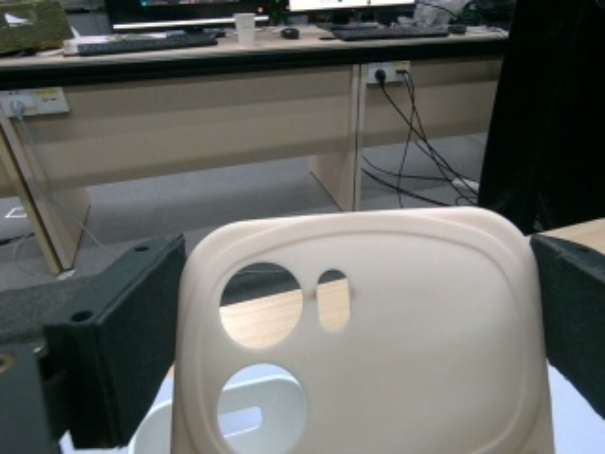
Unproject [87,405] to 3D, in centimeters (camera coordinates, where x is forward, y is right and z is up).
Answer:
(6.7, -3.4, -2.9)

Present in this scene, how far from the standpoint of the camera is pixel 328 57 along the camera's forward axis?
122.3 cm

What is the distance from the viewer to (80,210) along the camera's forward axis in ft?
6.193

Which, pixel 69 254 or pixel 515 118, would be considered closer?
pixel 515 118

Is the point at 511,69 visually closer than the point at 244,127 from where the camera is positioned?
Yes

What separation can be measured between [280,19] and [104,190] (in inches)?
49.93

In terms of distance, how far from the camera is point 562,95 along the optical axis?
3.833 feet

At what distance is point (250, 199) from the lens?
207.4 centimetres

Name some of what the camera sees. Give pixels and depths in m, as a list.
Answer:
- phone case [422,313]: 0.086 m

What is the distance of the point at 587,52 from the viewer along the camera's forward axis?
1099 millimetres

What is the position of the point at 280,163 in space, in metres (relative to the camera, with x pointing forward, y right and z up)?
(2.436, -0.126, 0.374)

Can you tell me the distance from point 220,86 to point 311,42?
35.2 cm

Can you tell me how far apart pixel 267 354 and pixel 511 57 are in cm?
134.3

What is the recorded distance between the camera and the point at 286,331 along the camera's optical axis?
43.1cm

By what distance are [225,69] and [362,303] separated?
1.151 meters

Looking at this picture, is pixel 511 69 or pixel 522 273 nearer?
pixel 522 273

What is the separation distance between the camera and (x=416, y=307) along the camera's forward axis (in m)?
0.086

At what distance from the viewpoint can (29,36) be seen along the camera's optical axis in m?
1.341
